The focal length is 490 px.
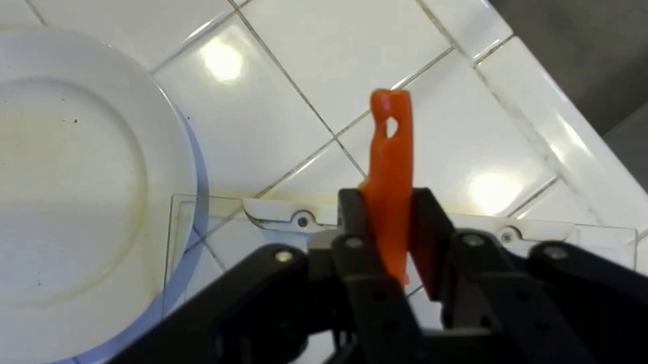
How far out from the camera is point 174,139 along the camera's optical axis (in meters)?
0.308

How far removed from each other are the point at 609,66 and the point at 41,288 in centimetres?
140.2

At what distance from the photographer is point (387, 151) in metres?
0.160

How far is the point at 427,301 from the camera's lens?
1.076 feet

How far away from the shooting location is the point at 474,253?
126 millimetres

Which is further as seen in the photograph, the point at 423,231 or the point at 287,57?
the point at 287,57

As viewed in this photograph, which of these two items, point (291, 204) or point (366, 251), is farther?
point (291, 204)

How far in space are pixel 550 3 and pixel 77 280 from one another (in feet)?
4.456

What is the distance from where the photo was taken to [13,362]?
29.6 cm

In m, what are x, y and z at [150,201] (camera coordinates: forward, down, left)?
(0.309, 0.012, 0.111)

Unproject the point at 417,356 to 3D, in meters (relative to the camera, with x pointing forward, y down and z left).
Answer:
(0.081, 0.028, -0.015)

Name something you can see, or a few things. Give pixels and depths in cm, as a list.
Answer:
- plate (33, 186): 31.2 cm

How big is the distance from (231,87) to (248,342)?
0.823 ft

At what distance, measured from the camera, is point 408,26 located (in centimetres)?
33.8

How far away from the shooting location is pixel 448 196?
33.3 centimetres

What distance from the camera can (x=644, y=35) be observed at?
1.302 m

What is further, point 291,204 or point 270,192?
point 270,192

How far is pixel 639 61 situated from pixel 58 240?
1.435 meters
